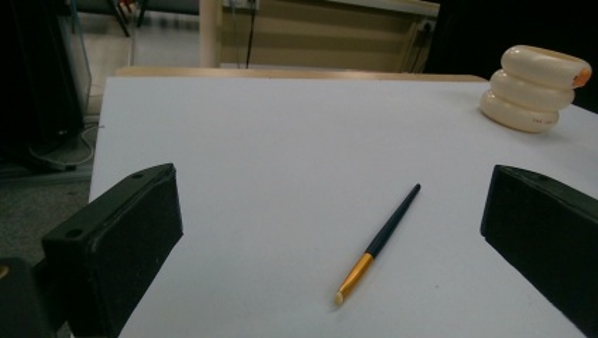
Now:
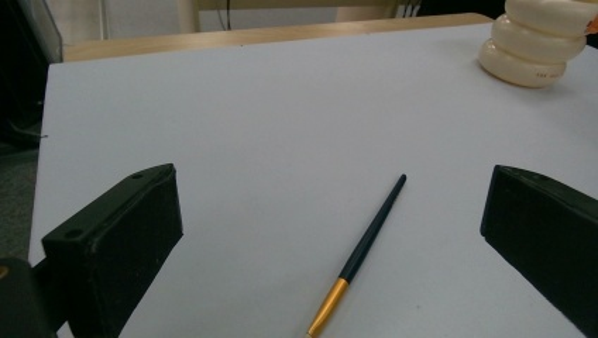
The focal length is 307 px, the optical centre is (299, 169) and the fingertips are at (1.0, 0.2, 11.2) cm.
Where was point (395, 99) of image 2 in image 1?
[406, 130]
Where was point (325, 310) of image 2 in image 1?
[354, 275]
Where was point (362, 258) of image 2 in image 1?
[384, 241]
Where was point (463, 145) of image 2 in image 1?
[470, 169]
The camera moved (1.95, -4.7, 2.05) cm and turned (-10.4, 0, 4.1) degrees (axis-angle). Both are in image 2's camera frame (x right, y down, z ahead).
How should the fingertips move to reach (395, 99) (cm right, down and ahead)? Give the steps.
Same point in image 1: (406, 130)
Lens distortion: small
Without the rotation = (406, 130) rotated by (10.4, 0, -4.1) degrees = (405, 63)
Shift in y = 63 - 99 = -36 px
Pixels from centre = 63 - 169 = -106 px
Depth = (focal length * move down - pixels from centre * move ahead) / shift = (307 * (-4.7) - (-106) * 2.05) / (-36) = (-1442.9 - (-217.3)) / (-36) = -1225.6 / (-36) = 34.0 cm
Right of the camera = (x - centre x) * depth / focal length = (395 - 299) * 34.0 / 307 = 10.6 cm
Down from the camera = (y - centre y) * depth / focal length = (99 - 169) * 34.0 / 307 = -7.8 cm
From the fingertips = (right, down, depth) - fingertips = (10.6, -7.8, 34.0) - (1.0, 0.2, 11.2) = (9.6, -8.0, 22.8) cm
Between the fingers? no
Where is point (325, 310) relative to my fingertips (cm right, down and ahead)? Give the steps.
Same point in image 1: (354, 275)
Lens distortion: small
Without the rotation = (354, 275) rotated by (10.4, 0, -4.1) degrees = (357, 212)
Shift in y = 212 - 310 = -98 px
Pixels from centre = 212 - 169 = 43 px
Depth = (focal length * move down - pixels from centre * move ahead) / shift = (307 * (-4.7) - 43 * 2.05) / (-98) = (-1442.9 - 88.15) / (-98) = -1531.05 / (-98) = 15.6 cm
Right of the camera = (x - centre x) * depth / focal length = (325 - 299) * 15.6 / 307 = 1.3 cm
Down from the camera = (y - centre y) * depth / focal length = (310 - 169) * 15.6 / 307 = 7.2 cm
From the fingertips = (right, down, depth) - fingertips = (1.3, 7.2, 15.6) - (1.0, 0.2, 11.2) = (0.3, 7.0, 4.4) cm
Between the fingers? no
